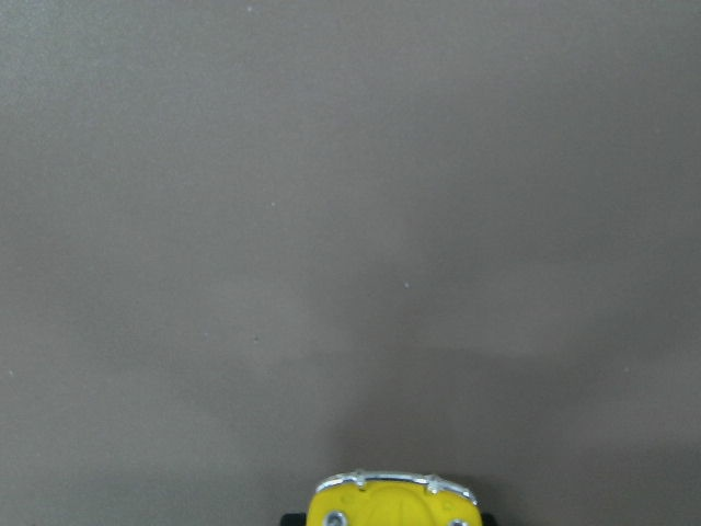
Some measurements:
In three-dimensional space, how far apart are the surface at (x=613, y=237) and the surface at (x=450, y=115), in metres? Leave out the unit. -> 0.065
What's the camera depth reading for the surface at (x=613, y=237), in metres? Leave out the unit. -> 0.161
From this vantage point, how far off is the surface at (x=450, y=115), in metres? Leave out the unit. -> 0.159
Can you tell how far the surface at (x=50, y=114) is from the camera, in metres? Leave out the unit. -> 0.159
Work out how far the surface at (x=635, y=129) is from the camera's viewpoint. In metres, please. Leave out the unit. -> 0.159
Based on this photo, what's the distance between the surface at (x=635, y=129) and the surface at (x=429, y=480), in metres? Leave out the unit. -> 0.124
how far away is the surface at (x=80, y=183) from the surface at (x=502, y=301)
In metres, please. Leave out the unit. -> 0.139
